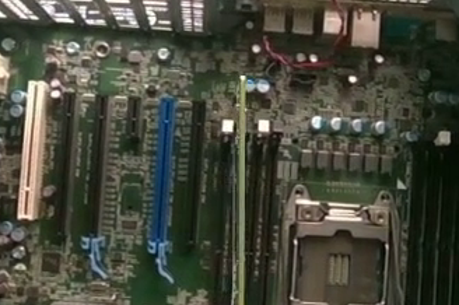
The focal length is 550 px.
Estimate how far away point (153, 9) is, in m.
0.309
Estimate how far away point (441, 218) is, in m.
0.356
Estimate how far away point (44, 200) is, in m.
0.351
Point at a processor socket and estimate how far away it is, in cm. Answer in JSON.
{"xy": [333, 286], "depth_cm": 35.2}
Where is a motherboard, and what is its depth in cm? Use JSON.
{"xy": [193, 188], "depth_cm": 34.8}
